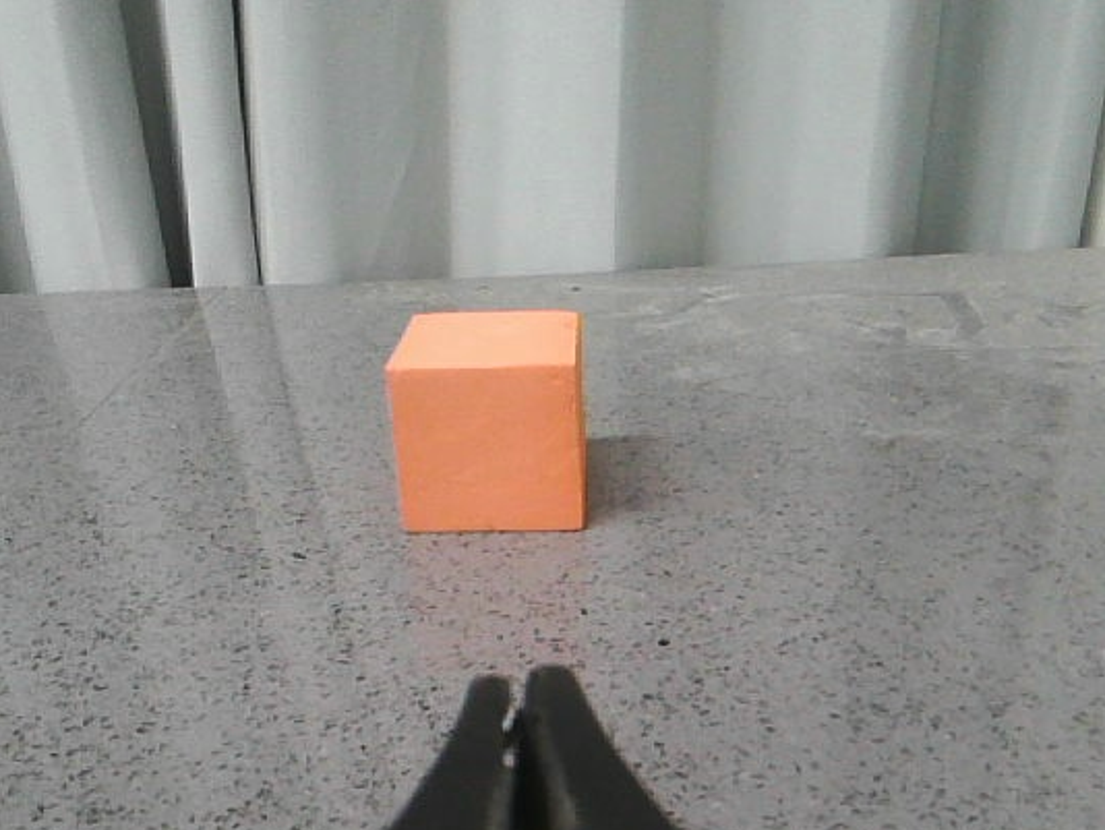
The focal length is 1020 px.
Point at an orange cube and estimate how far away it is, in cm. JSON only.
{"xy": [487, 400], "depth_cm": 32.2}
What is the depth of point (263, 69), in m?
0.602
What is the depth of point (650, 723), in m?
0.252
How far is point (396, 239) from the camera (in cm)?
66.7
